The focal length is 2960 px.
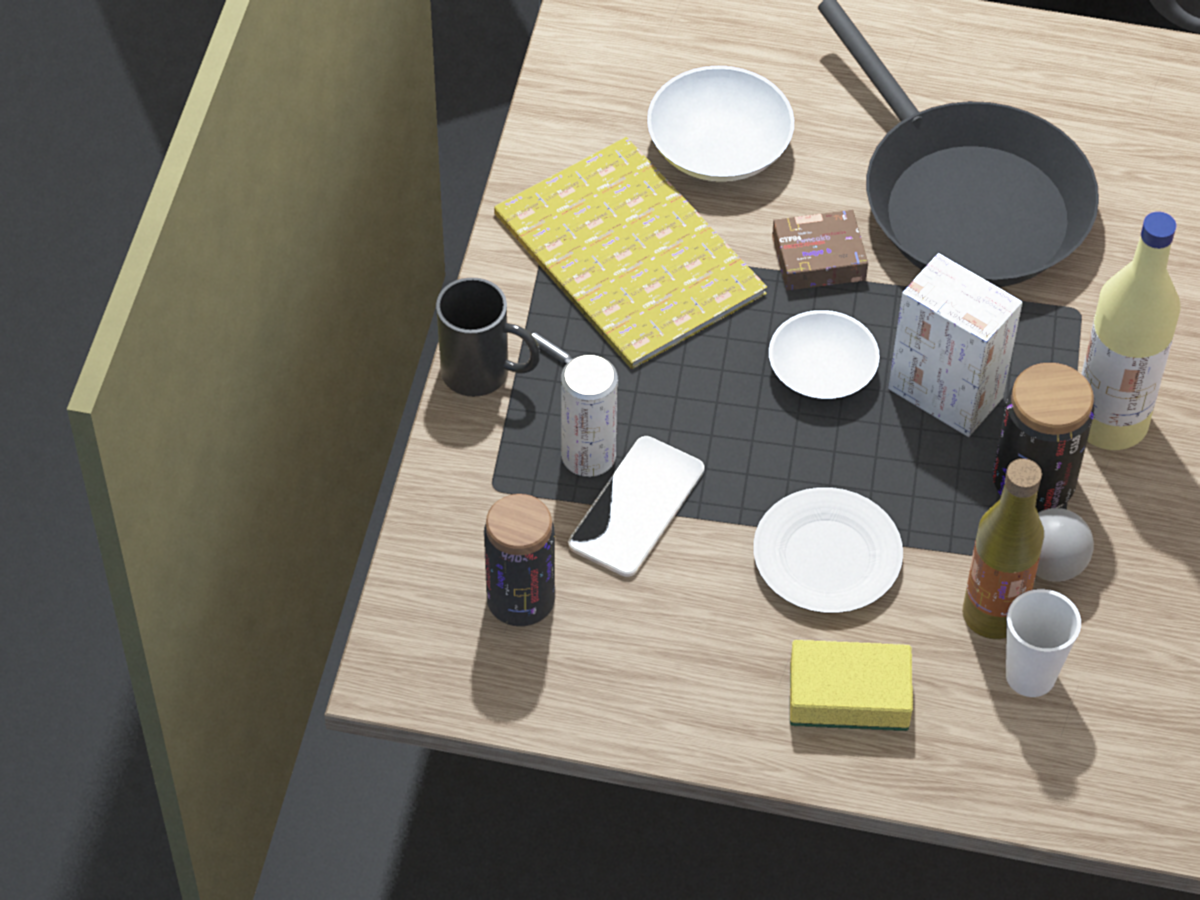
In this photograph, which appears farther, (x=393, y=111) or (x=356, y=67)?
(x=393, y=111)

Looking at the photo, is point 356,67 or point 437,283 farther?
point 437,283

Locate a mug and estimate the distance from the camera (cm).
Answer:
(478,338), 286.7 cm

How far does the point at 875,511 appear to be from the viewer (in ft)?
9.35

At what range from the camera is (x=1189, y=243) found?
306.6 cm

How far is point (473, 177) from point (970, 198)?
1055 millimetres

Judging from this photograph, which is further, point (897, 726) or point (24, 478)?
point (24, 478)

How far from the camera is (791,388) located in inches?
115.12

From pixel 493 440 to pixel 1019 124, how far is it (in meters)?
0.67

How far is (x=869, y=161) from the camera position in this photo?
306.8cm

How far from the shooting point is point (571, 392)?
9.134 ft

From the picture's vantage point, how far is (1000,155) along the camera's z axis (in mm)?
3128

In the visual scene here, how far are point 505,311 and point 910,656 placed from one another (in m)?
0.52

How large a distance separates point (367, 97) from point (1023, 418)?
86.6cm

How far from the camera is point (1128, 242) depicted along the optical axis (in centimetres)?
306.6

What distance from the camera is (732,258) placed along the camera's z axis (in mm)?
3033

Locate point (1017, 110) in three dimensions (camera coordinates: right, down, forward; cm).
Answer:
(43.9, -35.7, 311.0)

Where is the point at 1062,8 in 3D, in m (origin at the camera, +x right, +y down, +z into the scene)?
(0.592, -0.565, 3.788)
